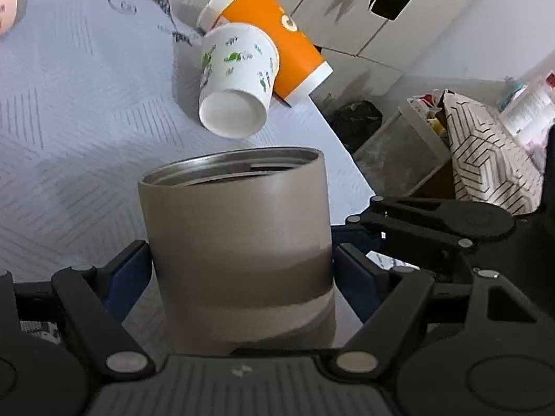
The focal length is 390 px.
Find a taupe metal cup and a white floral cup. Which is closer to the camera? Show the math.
Taupe metal cup: at (238, 225), depth ≈ 11.3 cm
White floral cup: at (238, 54), depth ≈ 30.1 cm
Depths: 11.3 < 30.1
Closer to the camera: taupe metal cup
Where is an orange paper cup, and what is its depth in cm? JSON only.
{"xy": [244, 0], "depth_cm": 36.9}
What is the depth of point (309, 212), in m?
0.12
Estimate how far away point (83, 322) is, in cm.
7.1
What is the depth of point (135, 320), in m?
0.18
